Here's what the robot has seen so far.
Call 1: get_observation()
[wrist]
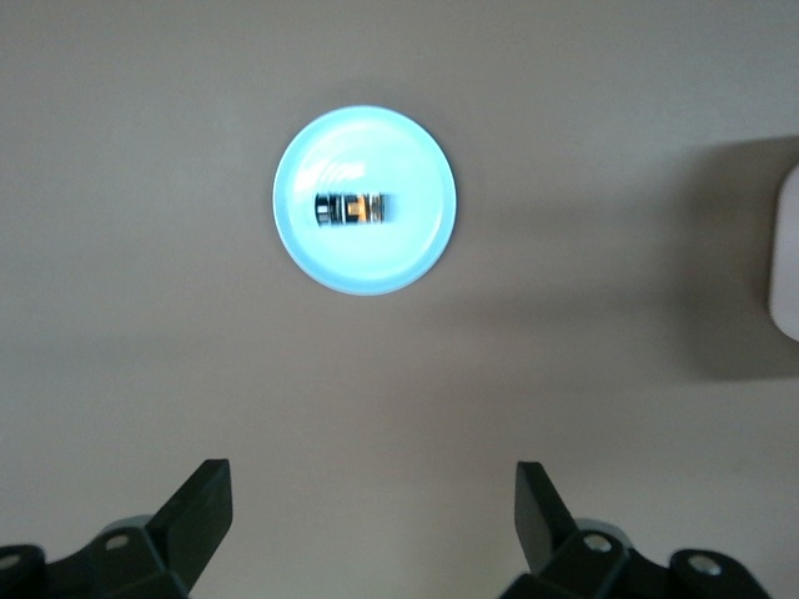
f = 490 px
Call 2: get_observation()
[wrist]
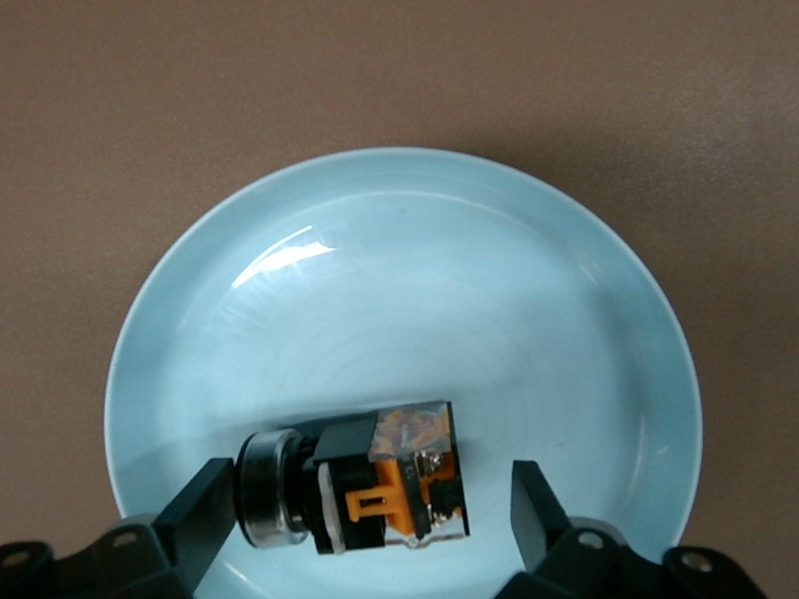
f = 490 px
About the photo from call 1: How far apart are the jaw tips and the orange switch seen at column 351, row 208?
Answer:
Looks like 13.9 inches.
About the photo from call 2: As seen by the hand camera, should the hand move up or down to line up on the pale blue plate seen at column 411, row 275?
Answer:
Move up in the image.
